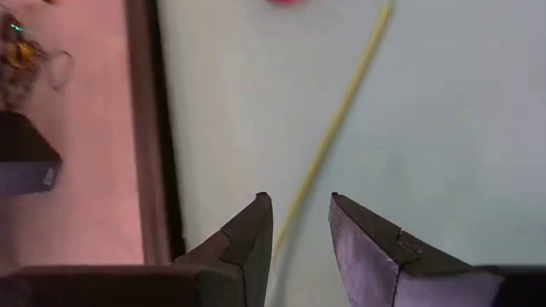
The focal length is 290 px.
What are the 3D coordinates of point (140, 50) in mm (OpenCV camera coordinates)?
(-95, -73, 204)

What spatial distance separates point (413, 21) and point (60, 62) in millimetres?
303

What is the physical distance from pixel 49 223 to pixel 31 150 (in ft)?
0.248

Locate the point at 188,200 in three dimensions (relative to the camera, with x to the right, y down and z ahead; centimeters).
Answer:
(-5.9, 3.3, 20.2)

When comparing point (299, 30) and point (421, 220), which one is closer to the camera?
point (421, 220)

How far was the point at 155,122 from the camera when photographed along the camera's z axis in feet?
0.660

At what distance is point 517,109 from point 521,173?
28 millimetres

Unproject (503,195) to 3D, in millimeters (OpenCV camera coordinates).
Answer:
(101, 19, 122)

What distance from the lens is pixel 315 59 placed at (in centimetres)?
16.0

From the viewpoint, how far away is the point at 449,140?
132mm

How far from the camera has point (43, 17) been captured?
284 millimetres

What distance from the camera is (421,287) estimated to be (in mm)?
50

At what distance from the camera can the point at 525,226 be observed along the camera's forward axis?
0.119m

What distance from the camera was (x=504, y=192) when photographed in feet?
0.401

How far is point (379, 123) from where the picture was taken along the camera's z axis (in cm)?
14.5

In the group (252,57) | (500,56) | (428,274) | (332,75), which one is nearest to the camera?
(428,274)

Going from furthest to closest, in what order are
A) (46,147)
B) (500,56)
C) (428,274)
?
(46,147), (500,56), (428,274)

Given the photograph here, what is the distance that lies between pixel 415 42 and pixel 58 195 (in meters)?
0.328

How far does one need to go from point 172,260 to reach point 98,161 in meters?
0.117

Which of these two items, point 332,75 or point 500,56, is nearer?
point 500,56

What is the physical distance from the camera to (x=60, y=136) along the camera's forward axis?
27.6 centimetres

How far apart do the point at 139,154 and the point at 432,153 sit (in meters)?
0.188

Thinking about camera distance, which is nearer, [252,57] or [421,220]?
[421,220]
